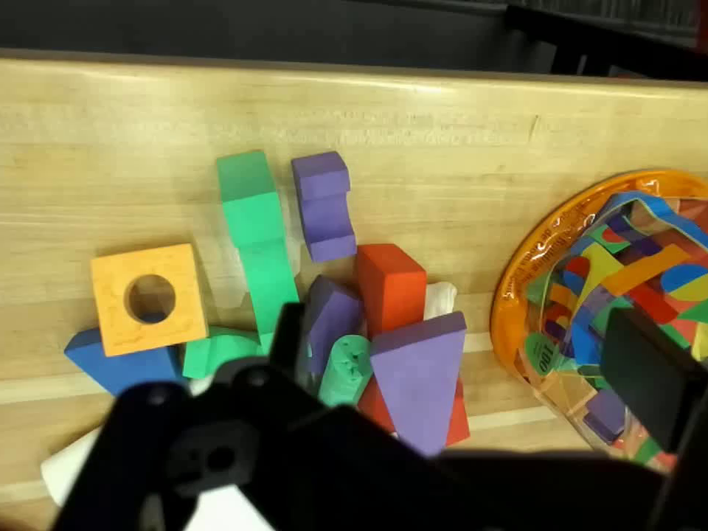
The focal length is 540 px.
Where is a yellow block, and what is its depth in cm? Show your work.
Position in the image: (130, 336)
Opposite edges: (97, 308), (198, 290)
Size in pixels = √((198 − 97)² + (308 − 290)²) = 103 px
Real size ≈ 7.4 cm
Depth = focal length × real size / size in pixels = 540 × 7.4 / 103 = 38.8 cm
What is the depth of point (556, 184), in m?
0.51
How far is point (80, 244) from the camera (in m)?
0.41
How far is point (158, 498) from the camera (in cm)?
8.5
